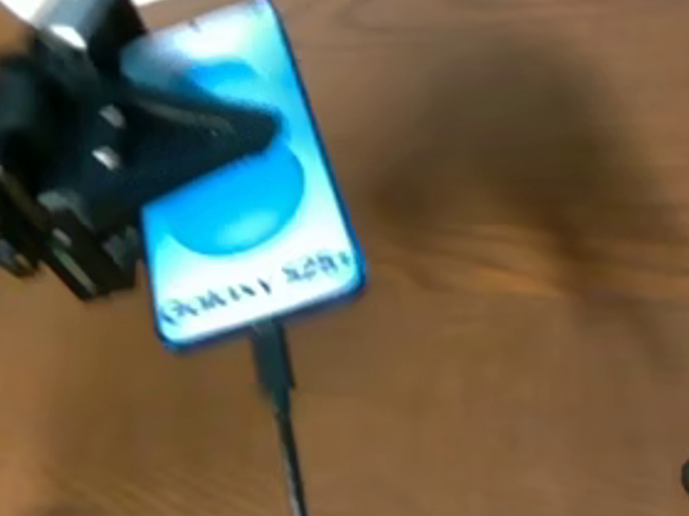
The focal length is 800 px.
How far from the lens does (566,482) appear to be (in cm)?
38.0

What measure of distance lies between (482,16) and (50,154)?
0.371m

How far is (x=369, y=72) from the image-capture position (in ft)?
2.007

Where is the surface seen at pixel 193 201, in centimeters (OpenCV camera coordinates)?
(-5.6, -2.1, 29.2)

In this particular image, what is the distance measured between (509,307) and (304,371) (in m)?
0.134

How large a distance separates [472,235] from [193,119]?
226 mm

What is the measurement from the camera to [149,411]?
56.4cm

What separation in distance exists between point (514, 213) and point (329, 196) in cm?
21.2

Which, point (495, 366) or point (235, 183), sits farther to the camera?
point (495, 366)

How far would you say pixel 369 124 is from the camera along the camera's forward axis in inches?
22.89

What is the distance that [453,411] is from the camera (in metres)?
0.430

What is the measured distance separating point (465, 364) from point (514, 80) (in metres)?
0.194

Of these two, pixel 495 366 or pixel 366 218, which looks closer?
pixel 495 366

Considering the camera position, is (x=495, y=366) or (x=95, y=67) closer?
(x=95, y=67)

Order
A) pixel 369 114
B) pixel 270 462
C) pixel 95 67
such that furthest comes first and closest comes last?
pixel 369 114, pixel 270 462, pixel 95 67

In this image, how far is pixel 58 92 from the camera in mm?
295

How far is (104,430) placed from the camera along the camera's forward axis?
57.9cm

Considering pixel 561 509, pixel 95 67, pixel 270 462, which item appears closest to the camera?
pixel 95 67

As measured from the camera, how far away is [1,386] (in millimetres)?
689

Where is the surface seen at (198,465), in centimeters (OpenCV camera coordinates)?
(-9.3, 13.0, 51.0)

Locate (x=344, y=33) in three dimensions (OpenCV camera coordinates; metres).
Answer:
(-0.001, -0.188, 0.659)

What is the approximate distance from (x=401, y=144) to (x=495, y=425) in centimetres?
21.5

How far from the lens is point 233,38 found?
334 millimetres
